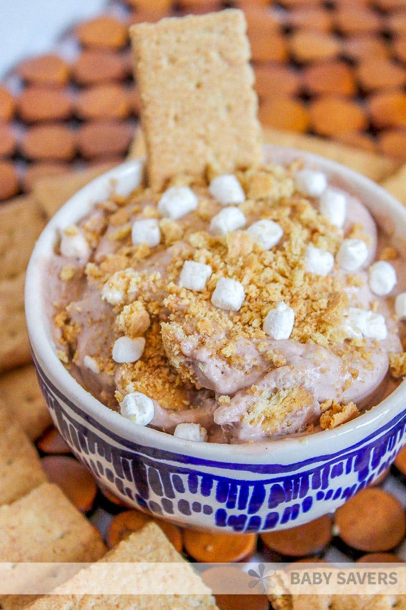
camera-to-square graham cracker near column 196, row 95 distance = 280 mm
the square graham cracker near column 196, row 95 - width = 32 mm
